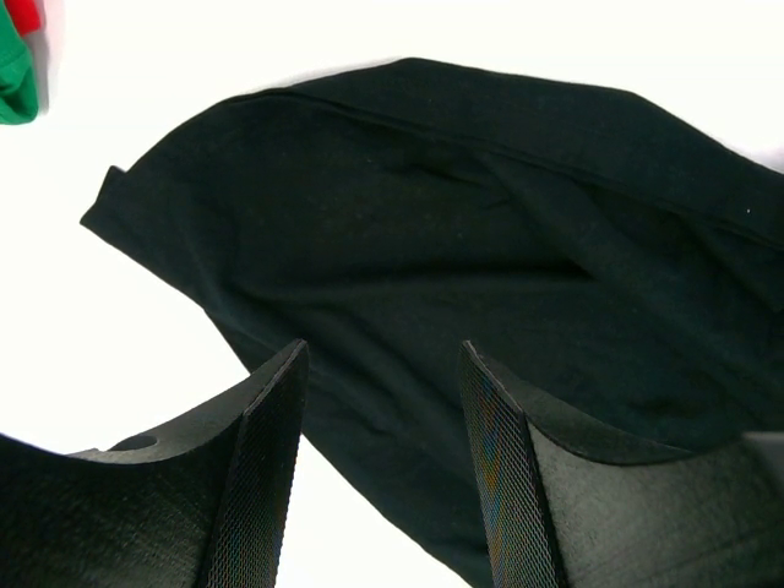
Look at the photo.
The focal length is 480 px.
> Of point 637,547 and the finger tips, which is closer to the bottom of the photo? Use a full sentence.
Point 637,547 is nearer the bottom of the photo than the finger tips.
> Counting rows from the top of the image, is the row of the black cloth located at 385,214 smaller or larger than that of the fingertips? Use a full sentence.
The row number is smaller for the black cloth located at 385,214.
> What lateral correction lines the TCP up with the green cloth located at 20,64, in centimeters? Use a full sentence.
The TCP must translate sideways to align with the green cloth located at 20,64, by 17.7 cm to the left.
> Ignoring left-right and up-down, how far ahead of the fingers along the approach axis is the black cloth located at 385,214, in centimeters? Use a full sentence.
Along the tool axis, the black cloth located at 385,214 sits beyond the tool tip by 13.1 cm.
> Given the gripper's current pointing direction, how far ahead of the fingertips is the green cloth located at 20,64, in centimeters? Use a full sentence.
Projected onto the approach axis, the distance from the fingertips to the green cloth located at 20,64 comes to 15.6 cm.
